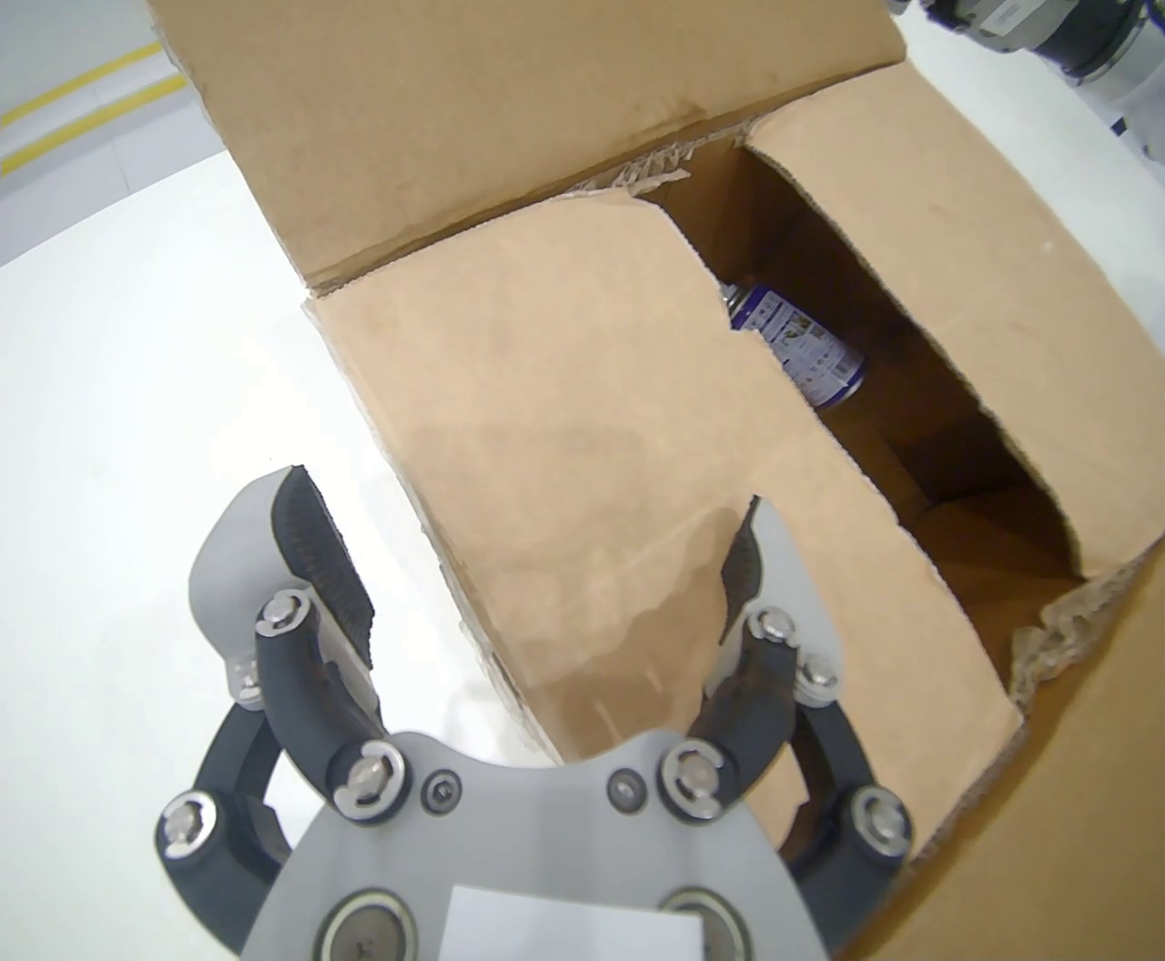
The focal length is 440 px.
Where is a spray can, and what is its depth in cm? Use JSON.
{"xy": [801, 353], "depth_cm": 29.2}
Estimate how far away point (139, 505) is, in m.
0.259
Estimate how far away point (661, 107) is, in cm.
15.5
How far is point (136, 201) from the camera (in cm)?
31.0
